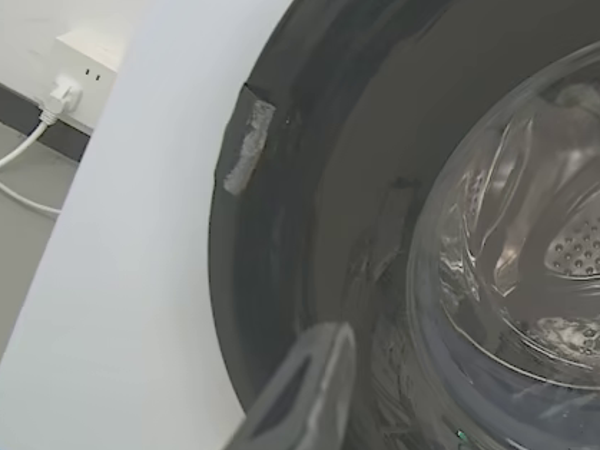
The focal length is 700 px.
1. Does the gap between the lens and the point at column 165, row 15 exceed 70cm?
No.
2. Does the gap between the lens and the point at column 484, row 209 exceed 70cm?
No.
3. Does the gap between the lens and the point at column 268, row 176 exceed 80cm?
No.
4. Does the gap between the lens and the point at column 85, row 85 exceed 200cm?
No.
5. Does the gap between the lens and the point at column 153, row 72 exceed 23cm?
Yes.
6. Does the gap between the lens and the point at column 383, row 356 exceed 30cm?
Yes.
